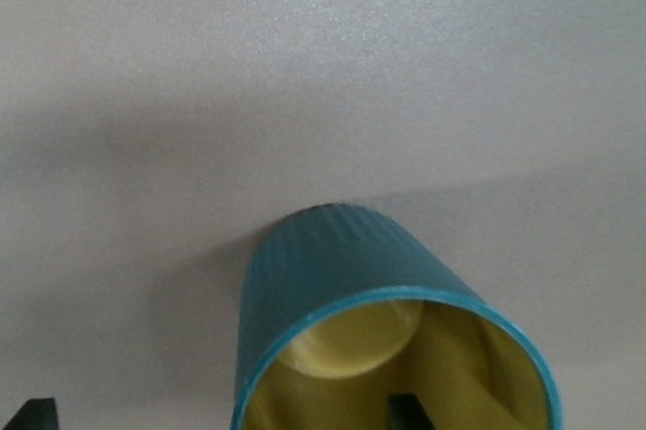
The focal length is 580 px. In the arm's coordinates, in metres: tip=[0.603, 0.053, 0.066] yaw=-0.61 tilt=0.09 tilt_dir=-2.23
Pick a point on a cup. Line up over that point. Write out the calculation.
Cup: at (355, 270)
Where the gripper would land: (223, 408)
Error right in the picture ≈ 0.036 m
Error up in the picture ≈ 0.041 m
Picture right, in the arm's axes = (cos(yaw), sin(yaw)) = (cos(-0.61), sin(-0.61)) = (0.820, -0.573)
Picture up, in the arm's axes = (-sin(yaw), cos(yaw)) = (0.573, 0.820)
Move = error right × picture right + error up × picture up = 0.036 × (0.820, -0.573) + 0.041 × (0.573, 0.820) = (0.053, 0.013) m
Target = tip + move = (0.603, 0.053) + (0.053, 0.013) = (0.656, 0.066) m
Length of the move = √(0.053² + 0.013²) = 0.055 m
Lined up to begin with (within 0.02 m)? 0.055 ≥ 0.02, so no
